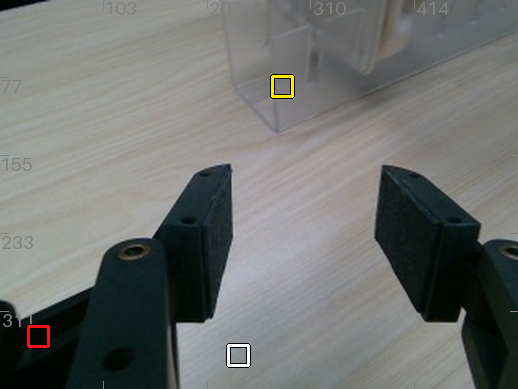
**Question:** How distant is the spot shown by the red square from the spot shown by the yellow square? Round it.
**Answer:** 18 centimetres

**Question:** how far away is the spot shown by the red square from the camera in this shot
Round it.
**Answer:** 7 centimetres

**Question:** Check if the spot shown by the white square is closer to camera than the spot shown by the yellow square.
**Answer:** Yes

